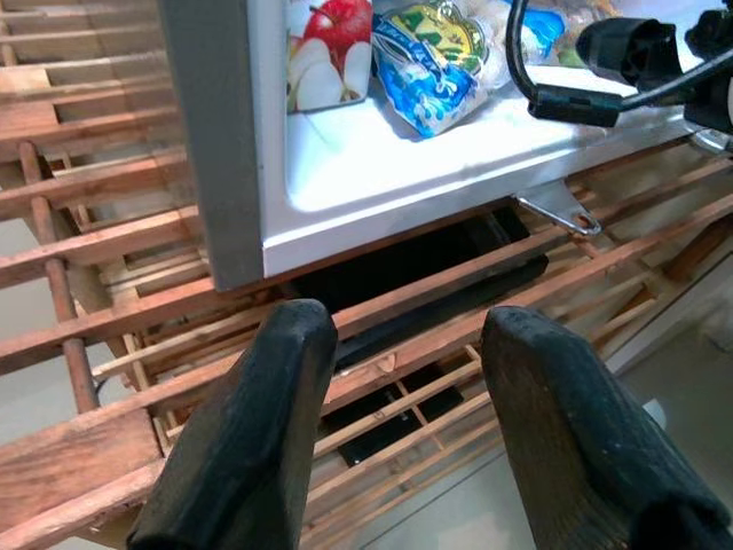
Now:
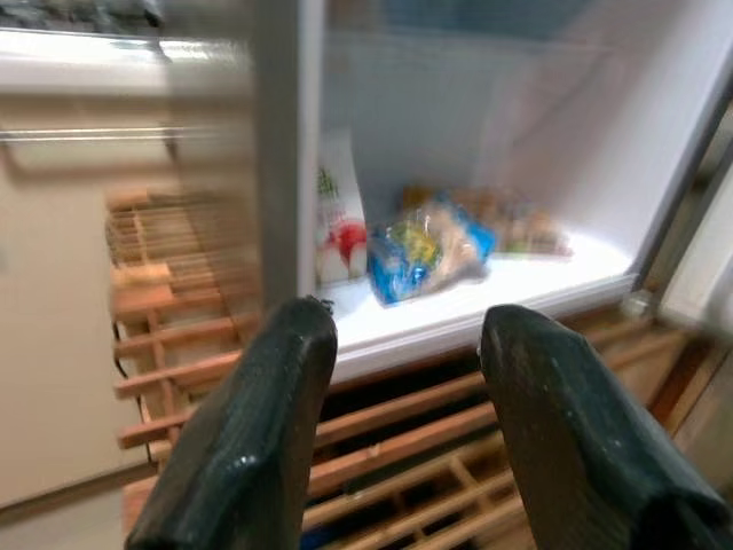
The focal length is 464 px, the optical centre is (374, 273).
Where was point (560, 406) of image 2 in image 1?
on the gripper
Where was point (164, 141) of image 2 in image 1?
out of view
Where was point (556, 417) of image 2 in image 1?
on the gripper
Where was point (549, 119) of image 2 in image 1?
out of view
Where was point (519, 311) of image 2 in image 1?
on the gripper
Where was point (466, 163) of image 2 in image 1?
out of view
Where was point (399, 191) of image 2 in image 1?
out of view
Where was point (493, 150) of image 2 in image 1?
out of view
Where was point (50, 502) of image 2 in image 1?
out of view
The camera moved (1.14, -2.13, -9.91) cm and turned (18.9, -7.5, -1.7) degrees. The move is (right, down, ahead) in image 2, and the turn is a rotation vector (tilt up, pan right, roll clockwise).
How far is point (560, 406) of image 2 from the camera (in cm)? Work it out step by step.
Same point in image 1: it moves with the camera, so can't triangulate
Depth ≈ 6.5 cm
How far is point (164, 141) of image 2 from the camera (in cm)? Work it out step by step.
Same point in image 1: out of view, so can't triangulate
Depth ≈ 58.6 cm
